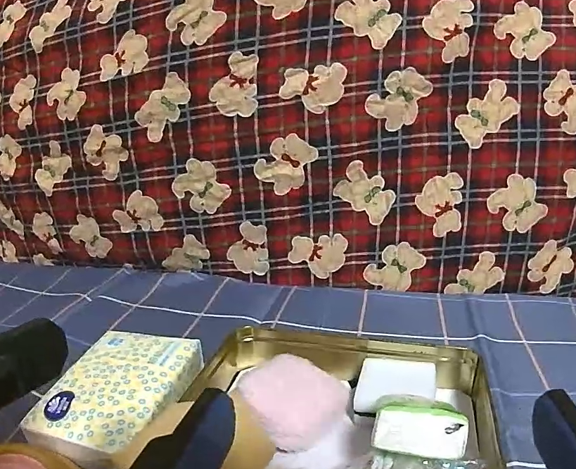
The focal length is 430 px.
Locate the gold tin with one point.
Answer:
[484,412]

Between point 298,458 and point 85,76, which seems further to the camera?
point 85,76

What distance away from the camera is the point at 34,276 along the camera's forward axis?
0.590m

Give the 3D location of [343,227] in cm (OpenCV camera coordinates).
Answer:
(6.7, -0.8, 52.2)

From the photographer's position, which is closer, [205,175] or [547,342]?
[547,342]

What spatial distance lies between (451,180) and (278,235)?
21.9 centimetres

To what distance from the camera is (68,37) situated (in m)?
0.487

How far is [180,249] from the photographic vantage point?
1.866ft

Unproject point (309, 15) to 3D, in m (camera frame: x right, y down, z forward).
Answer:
(0.013, -0.243, 0.437)

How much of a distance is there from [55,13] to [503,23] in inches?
22.83

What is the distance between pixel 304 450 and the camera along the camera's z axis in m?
0.270

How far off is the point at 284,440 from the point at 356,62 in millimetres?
382

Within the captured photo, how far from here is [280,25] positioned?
1.460ft

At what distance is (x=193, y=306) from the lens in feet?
1.620

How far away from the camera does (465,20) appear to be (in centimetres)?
41.0

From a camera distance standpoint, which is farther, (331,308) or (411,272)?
(411,272)

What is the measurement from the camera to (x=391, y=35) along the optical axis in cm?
43.3

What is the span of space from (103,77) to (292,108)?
0.253 meters

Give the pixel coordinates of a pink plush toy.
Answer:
(300, 411)
